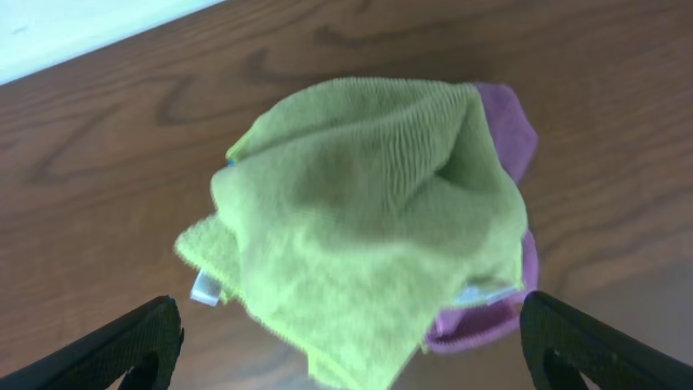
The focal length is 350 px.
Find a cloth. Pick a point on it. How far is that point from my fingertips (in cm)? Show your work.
Where the fingertips would meet: pixel (342, 322), depth ~ 9.5 cm
Cloth: pixel (369, 218), depth ~ 16.3 cm
Forward = object depth - fingertip depth = 16.3 - 9.5 = 6.8 cm
Right of the fingertips ~ 1.2 cm
Down from the fingertips ~ -2.3 cm
Distance = sqrt(forward**2 + right**2 + down**2) = sqrt(6.8**2 + 1.2**2 + (-2.3)**2) = 7.3 cm
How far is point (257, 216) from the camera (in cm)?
18.2
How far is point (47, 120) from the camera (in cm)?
33.8
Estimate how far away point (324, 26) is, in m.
0.315
